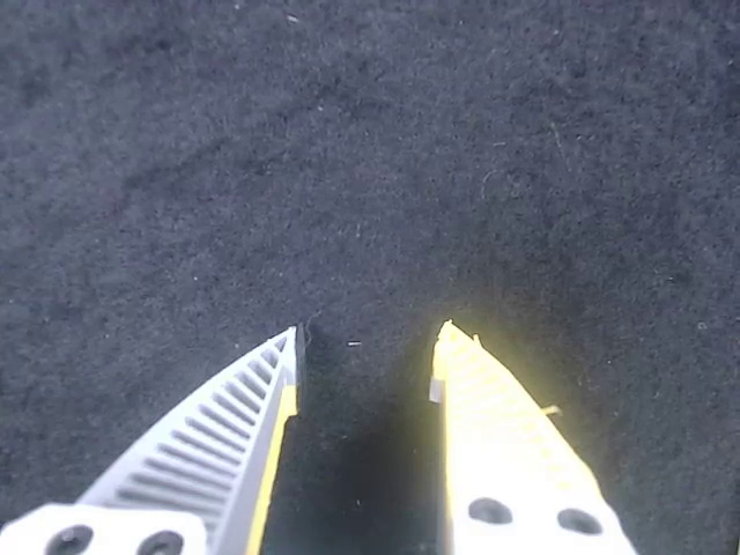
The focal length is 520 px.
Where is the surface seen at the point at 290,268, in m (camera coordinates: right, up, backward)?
(-0.015, 0.000, -0.120)

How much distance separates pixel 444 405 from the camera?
3.87 inches

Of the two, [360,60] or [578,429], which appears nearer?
[360,60]

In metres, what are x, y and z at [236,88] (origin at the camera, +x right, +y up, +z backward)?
(-0.026, 0.039, -0.113)

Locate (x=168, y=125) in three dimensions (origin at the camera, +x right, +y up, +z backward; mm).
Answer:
(-40, 31, -112)

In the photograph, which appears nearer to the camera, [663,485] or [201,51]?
[201,51]

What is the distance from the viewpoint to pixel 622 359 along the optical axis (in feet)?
0.450

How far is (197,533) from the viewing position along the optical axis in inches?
2.57

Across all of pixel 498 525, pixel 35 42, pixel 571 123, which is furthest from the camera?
pixel 571 123

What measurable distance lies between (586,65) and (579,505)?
3.85 inches

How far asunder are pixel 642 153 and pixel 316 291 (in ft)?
0.285

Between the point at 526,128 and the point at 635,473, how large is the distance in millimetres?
96

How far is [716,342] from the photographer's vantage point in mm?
141

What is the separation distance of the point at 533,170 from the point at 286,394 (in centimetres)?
7.7

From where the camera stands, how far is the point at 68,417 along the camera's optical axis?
11.7 cm

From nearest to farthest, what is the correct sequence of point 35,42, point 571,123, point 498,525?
point 498,525 → point 35,42 → point 571,123

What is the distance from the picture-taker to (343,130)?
0.386 feet

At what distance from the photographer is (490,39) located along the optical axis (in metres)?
0.119

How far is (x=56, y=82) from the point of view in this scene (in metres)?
0.107

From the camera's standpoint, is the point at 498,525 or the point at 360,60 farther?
the point at 360,60

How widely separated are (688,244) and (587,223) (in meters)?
0.029

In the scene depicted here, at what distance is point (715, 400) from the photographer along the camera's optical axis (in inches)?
5.65

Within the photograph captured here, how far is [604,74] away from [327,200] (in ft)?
0.237
